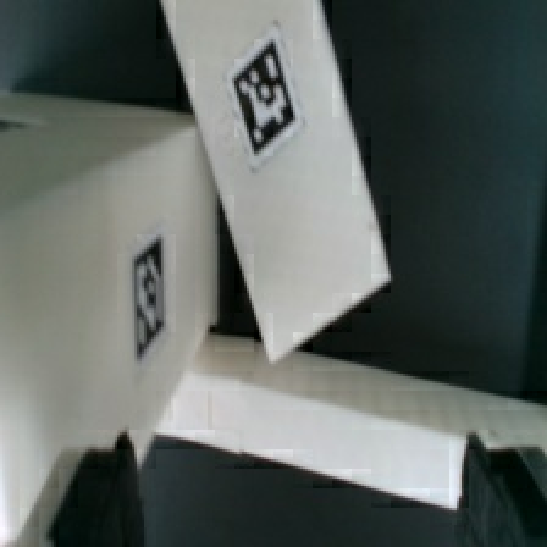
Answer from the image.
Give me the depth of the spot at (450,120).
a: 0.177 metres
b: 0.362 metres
a: 0.177 metres
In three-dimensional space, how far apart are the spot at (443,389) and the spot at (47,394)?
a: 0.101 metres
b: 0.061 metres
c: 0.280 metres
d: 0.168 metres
d: 0.168 metres
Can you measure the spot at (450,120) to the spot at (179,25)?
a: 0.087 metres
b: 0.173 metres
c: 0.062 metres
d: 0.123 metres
d: 0.123 metres
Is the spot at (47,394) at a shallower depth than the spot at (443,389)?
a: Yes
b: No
a: Yes
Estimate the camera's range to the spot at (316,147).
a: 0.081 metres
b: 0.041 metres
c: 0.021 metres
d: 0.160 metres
d: 0.160 metres
